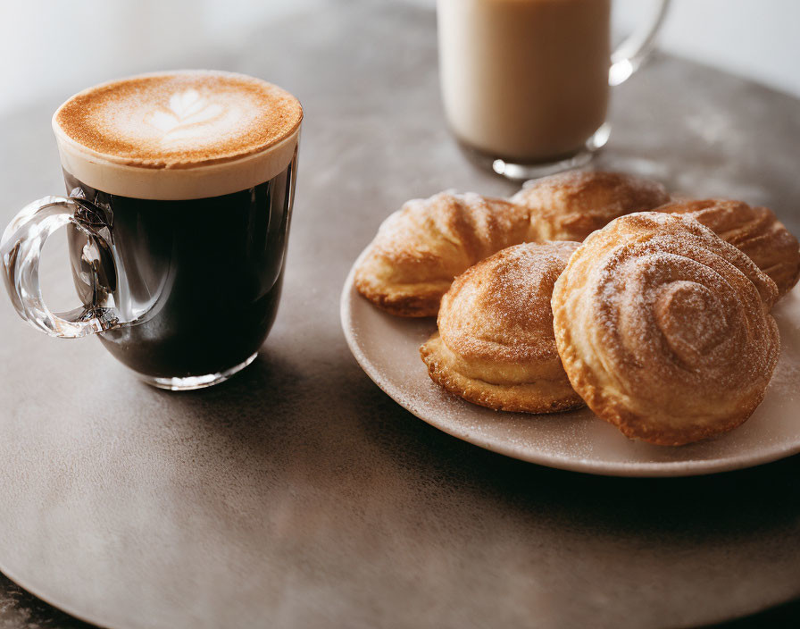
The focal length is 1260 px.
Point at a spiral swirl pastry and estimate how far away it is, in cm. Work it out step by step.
Position in the image: (666, 328)
Edges: (591, 235), (741, 423)
Span in the image = sqrt((741 - 591)^2 + (423 - 235)^2) = 241 px
Real span: about 8.0 cm
Distance from the camera = focal length * real span / span in the image = 1260 * 8.0 / 241 = 41.8 cm
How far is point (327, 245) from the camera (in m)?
0.59
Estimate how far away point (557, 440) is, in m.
0.42
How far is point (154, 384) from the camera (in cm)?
48.1
